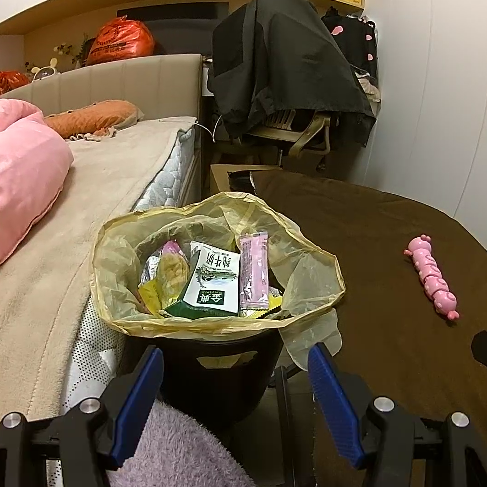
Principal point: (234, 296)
**What translation vector, in cm, points from the camera to the pink wrapper? Axes: x right, y down, z forward.**
(2.5, -1.5, 33.4)

